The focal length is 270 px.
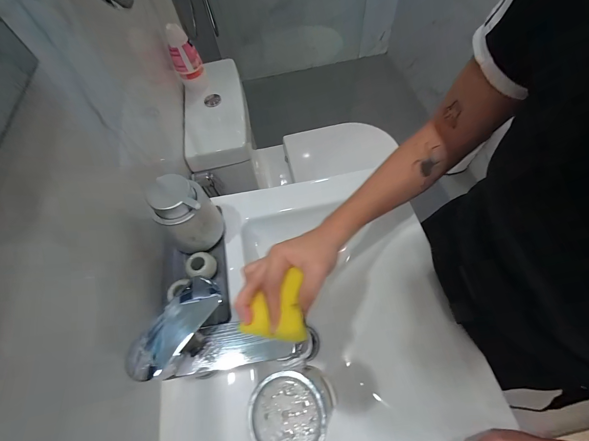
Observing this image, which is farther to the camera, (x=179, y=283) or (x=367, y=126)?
(x=367, y=126)

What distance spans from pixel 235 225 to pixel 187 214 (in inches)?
4.93

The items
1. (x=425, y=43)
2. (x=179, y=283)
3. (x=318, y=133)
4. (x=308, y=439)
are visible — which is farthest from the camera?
(x=425, y=43)

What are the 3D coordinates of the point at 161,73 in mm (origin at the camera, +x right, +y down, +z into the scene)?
(-337, -373, 680)

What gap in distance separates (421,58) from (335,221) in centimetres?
174.4

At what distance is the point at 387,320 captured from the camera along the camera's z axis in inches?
17.03

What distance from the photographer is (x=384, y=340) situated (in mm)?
427

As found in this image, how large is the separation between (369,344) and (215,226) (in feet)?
1.034

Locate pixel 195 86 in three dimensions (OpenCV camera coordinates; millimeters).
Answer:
(-287, -387, 775)

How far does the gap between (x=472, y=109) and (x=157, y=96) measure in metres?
0.682

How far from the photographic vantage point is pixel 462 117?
0.307 meters

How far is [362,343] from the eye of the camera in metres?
0.432

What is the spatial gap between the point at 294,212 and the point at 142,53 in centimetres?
52.9

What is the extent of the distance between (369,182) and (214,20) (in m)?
2.031

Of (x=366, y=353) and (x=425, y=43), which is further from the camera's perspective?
(x=425, y=43)

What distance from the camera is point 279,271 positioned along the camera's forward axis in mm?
275

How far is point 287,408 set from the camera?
20.7cm

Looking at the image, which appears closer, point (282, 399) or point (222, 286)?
point (282, 399)

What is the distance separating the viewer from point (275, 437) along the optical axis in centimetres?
19.8

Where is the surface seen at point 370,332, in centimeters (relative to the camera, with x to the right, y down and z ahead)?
(12.2, 18.1, 43.4)

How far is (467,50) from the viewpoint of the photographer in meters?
1.540

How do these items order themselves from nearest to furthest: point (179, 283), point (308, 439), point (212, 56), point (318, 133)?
point (308, 439)
point (179, 283)
point (318, 133)
point (212, 56)

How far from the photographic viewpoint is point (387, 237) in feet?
1.536
